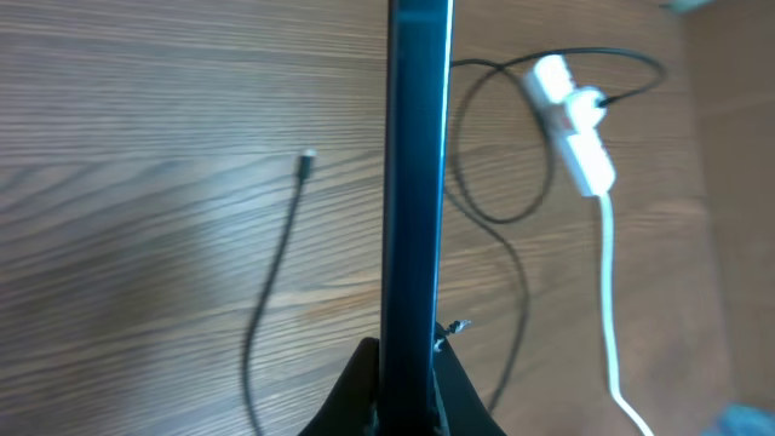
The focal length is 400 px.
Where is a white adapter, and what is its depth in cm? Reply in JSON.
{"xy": [566, 103], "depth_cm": 50.1}
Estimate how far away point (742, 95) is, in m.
0.73
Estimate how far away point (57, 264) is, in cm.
26.4
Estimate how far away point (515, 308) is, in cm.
48.7
